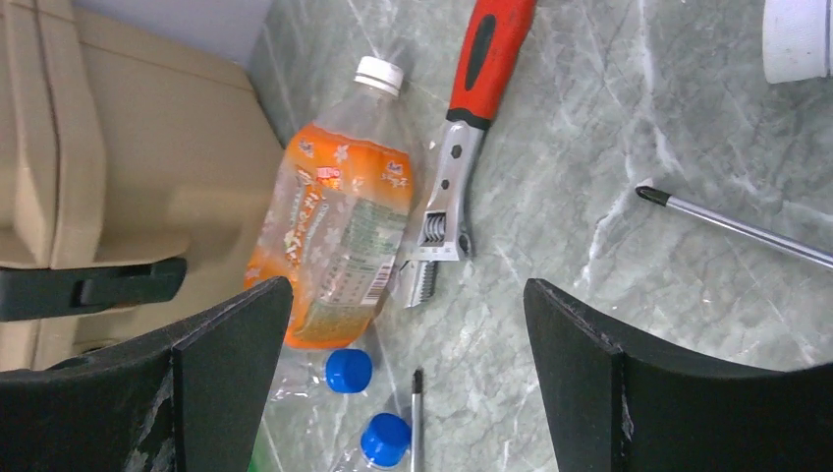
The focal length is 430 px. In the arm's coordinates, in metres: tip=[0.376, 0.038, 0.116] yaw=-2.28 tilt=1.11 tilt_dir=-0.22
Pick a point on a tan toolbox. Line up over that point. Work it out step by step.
Tan toolbox: at (139, 149)
Spot straight below the gripper: (550, 276)
Error right in the image: about -0.209 m
Error up in the image: about 0.078 m
Image right, in the arm's axes = (cos(yaw), sin(yaw)) = (cos(-2.28), sin(-2.28)) = (-0.651, -0.759)
Image up, in the arm's axes = (-sin(yaw), cos(yaw)) = (0.759, -0.651)
Move = error right * image right + error up * image up = -0.209 * (-0.651, -0.759) + 0.078 * (0.759, -0.651) = (0.195, 0.108) m
Target = tip + move = (0.376, 0.038) + (0.195, 0.108) = (0.571, 0.146) m
Length of the move = sqrt(0.195^2 + 0.108^2) = 0.223 m
Lined up already (within 0.02 m)? 0.223 >= 0.02, so no
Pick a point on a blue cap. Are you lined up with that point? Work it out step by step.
Blue cap: at (386, 438)
Spot straight below the gripper: (550, 276)
Error right in the image: about -0.102 m
Error up in the image: about -0.106 m
Image right, in the arm's axes = (cos(yaw), sin(yaw)) = (cos(-2.28), sin(-2.28)) = (-0.651, -0.759)
Image up, in the arm's axes = (-sin(yaw), cos(yaw)) = (0.759, -0.651)
Move = error right * image right + error up * image up = -0.102 * (-0.651, -0.759) + (-0.106) * (0.759, -0.651) = (-0.014, 0.146) m
Target = tip + move = (0.376, 0.038) + (-0.014, 0.146) = (0.362, 0.184) m
Length of the move = sqrt((-0.014)^2 + 0.146^2) = 0.147 m
Lined up (within 0.02 m)? 0.147 >= 0.02, so no
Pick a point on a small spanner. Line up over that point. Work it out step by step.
Small spanner: at (484, 48)
Spot straight below the gripper: (550, 276)
Error right in the image: about -0.027 m
Error up in the image: about 0.124 m
Image right, in the arm's axes = (cos(yaw), sin(yaw)) = (cos(-2.28), sin(-2.28)) = (-0.651, -0.759)
Image up, in the arm's axes = (-sin(yaw), cos(yaw)) = (0.759, -0.651)
Move = error right * image right + error up * image up = -0.027 * (-0.651, -0.759) + 0.124 * (0.759, -0.651) = (0.112, -0.060) m
Target = tip + move = (0.376, 0.038) + (0.112, -0.060) = (0.488, -0.022) m
Length of the move = sqrt(0.112^2 + (-0.060)^2) = 0.127 m
Lined up already (within 0.02 m)? 0.127 >= 0.02, so no
